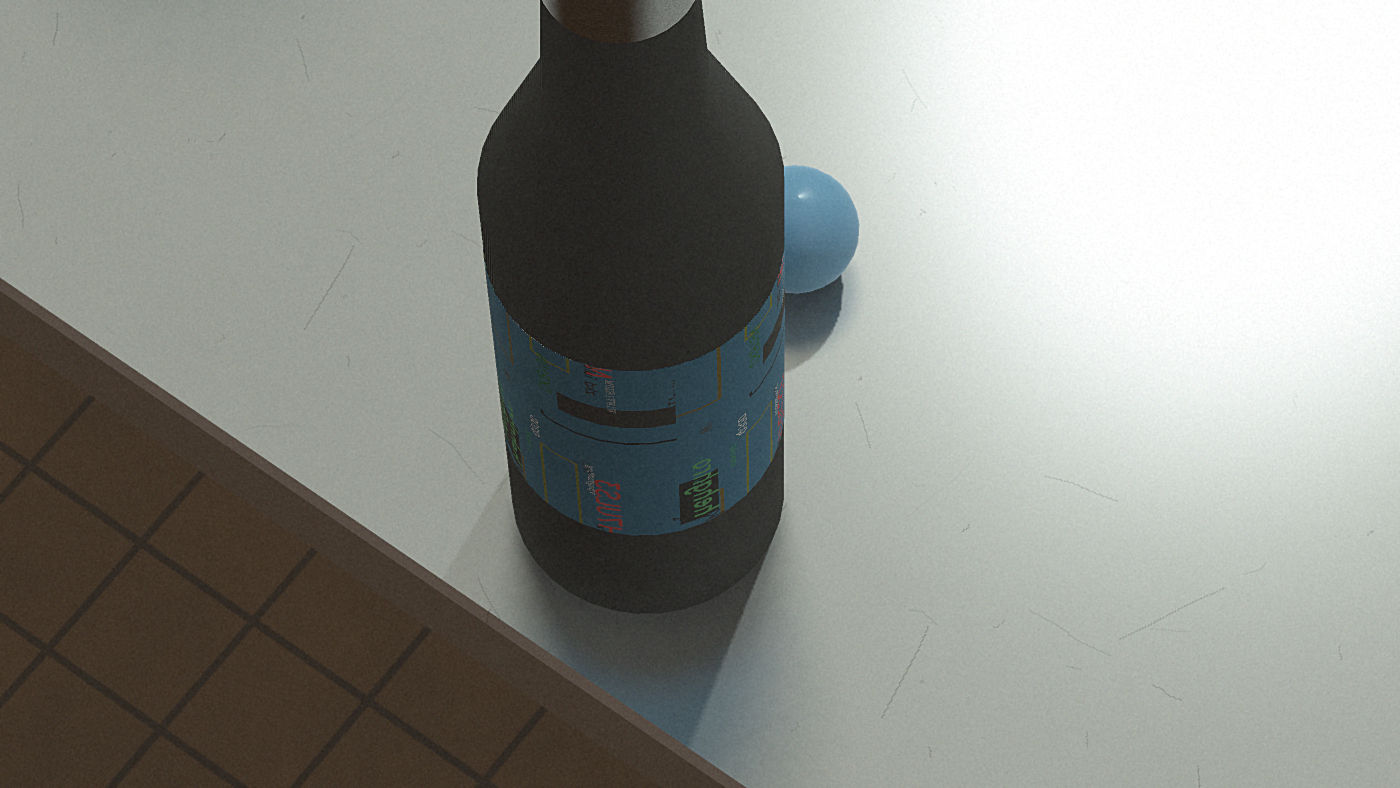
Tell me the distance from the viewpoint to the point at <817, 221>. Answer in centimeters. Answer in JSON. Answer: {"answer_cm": 106}
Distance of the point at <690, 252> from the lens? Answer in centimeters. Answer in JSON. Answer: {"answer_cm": 92}
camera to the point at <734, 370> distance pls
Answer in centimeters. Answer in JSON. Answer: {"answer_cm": 96}
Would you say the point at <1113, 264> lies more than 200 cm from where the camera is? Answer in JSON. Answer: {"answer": false}
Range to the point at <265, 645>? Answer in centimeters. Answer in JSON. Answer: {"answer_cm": 194}
